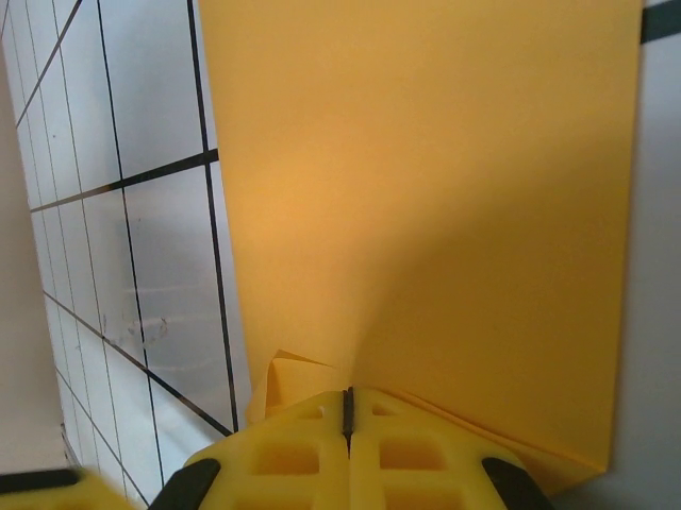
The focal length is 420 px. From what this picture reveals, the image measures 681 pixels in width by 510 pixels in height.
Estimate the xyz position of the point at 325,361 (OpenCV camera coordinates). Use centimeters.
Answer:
(-0.4, 2.5, 10.4)

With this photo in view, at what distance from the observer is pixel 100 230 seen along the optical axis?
0.26 metres

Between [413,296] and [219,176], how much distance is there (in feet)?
0.27

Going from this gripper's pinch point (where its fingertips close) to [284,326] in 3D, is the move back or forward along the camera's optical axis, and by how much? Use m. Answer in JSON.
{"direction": "forward", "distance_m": 0.022}

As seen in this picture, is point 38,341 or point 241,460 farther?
point 38,341

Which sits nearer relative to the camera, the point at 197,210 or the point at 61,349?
the point at 197,210

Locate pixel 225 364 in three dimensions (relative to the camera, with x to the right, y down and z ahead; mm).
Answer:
(-41, 38, 149)

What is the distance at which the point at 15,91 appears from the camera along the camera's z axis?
18.21 inches

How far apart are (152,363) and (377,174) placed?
184 mm

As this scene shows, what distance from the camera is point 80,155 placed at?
0.27 m

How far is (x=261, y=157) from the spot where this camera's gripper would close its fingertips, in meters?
0.07

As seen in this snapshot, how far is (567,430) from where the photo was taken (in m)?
0.06

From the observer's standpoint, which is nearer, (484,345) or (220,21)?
(484,345)

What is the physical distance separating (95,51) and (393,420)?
23.9 cm

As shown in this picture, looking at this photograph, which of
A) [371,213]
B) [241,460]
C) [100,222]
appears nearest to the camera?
[241,460]

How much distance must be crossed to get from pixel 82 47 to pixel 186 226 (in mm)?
158

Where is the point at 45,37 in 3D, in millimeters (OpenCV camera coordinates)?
(-216, -162, 305)

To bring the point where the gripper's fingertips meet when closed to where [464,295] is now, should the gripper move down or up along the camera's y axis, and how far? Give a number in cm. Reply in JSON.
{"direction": "up", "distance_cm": 2.8}

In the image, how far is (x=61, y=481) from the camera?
0.355 feet

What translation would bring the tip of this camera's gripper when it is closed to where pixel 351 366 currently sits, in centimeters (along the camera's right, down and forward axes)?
(0.1, -1.0, 0.3)

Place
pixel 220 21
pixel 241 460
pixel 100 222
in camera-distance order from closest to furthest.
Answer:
pixel 241 460 → pixel 220 21 → pixel 100 222

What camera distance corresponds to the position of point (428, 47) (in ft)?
0.23

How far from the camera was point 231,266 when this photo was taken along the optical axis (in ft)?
0.44

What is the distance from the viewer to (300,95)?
0.318ft

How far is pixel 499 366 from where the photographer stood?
0.226 ft

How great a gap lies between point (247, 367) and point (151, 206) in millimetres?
92
